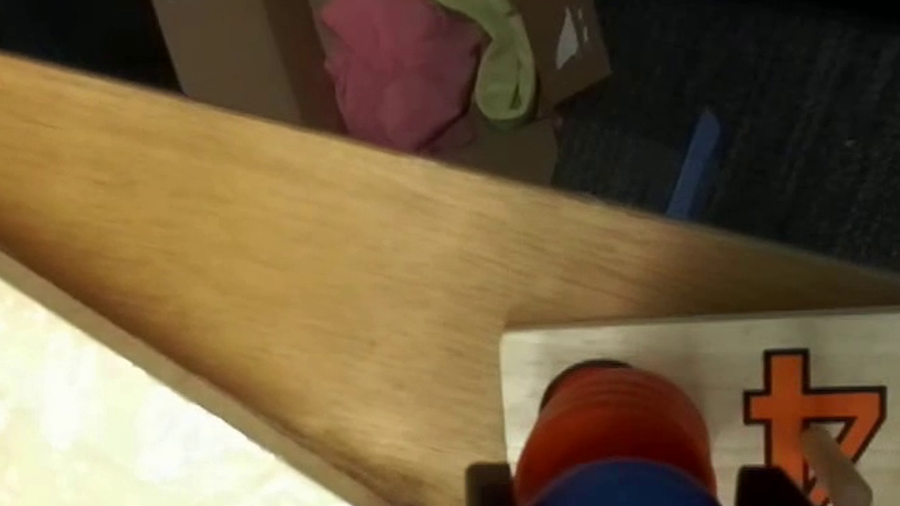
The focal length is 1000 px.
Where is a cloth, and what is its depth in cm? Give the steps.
Pixel: (404, 49)
Endpoints: (327, 48), (475, 68)
Size in the image = √((475 - 327)² + (68 - 48)²) = 149 px
Actual size ≈ 15.7 cm
Depth = focal length × actual size / size in the image = 1000 × 15.7 / 149 = 105.4 cm
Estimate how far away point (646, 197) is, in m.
1.044
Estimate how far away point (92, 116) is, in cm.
24.1
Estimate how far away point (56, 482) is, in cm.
23.3
